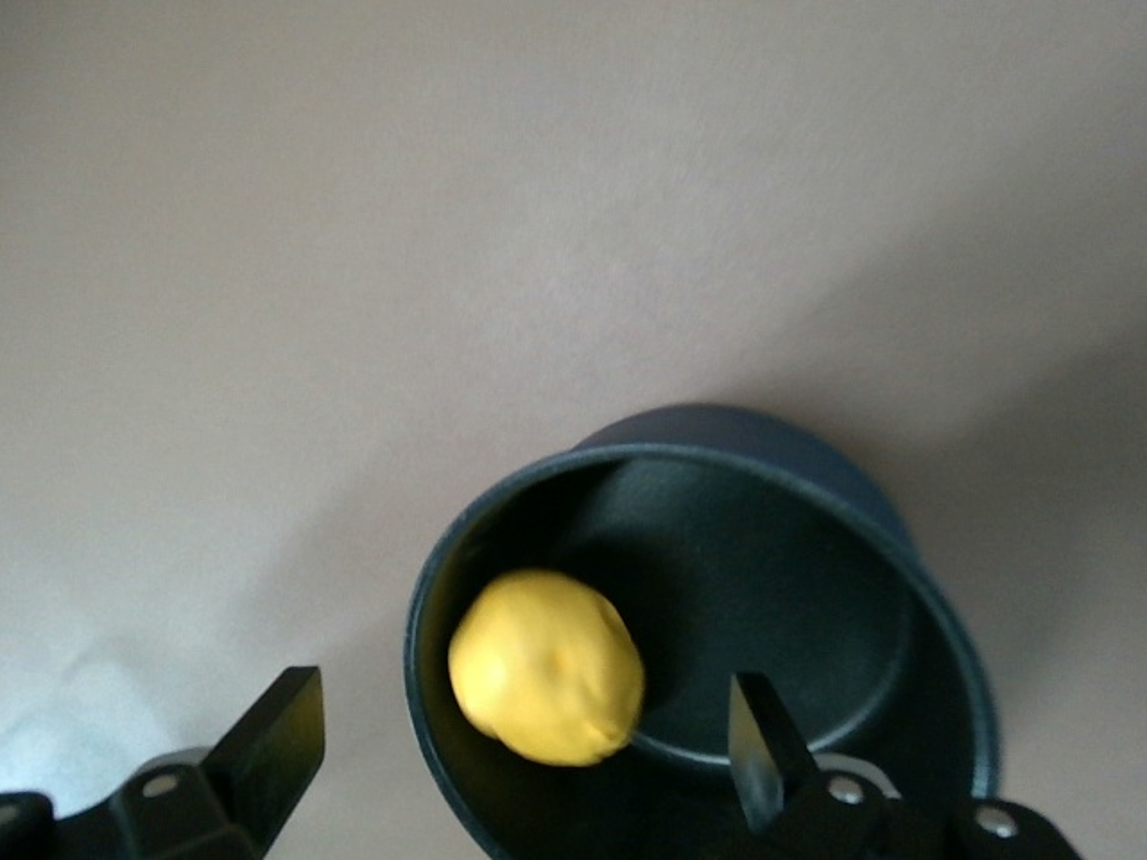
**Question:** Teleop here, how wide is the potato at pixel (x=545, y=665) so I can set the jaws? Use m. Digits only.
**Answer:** 0.070

